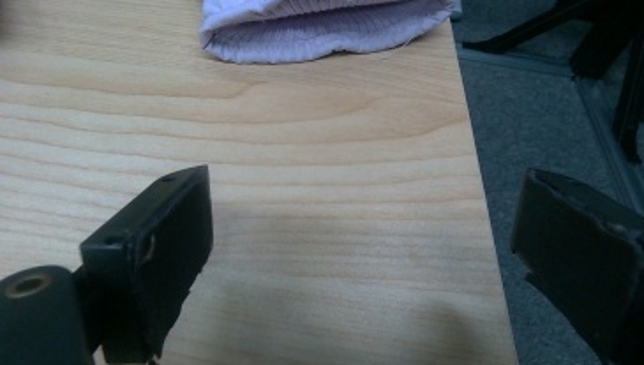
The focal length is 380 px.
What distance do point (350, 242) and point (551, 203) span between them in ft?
0.20

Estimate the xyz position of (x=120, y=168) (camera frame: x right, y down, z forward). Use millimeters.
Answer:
(-71, -5, 135)

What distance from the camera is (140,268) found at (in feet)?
0.21

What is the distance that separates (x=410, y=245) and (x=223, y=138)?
0.258 ft

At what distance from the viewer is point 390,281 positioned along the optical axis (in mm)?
115

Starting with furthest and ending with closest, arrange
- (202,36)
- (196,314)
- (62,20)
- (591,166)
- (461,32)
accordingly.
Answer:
1. (461,32)
2. (591,166)
3. (62,20)
4. (202,36)
5. (196,314)

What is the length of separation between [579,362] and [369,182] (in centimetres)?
84.5

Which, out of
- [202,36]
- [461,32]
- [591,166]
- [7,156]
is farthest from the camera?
[461,32]

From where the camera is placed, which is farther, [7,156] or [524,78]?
[524,78]

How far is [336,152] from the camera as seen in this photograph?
14.5cm

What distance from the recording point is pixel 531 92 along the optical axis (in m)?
1.14

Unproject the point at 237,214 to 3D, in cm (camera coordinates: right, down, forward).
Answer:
(-2.8, 1.0, 12.7)

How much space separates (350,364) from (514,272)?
2.777 feet

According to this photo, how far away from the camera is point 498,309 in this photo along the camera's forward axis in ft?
0.38

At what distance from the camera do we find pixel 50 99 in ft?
0.50

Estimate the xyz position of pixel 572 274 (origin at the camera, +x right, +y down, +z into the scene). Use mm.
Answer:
(49, 18, 74)

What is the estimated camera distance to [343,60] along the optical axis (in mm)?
177

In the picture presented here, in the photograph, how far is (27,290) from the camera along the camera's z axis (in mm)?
59

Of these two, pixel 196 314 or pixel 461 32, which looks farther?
pixel 461 32

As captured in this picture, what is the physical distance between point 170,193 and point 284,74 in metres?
0.10

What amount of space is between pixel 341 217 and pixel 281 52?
84 mm

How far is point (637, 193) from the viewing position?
959 mm

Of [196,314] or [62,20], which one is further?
[62,20]
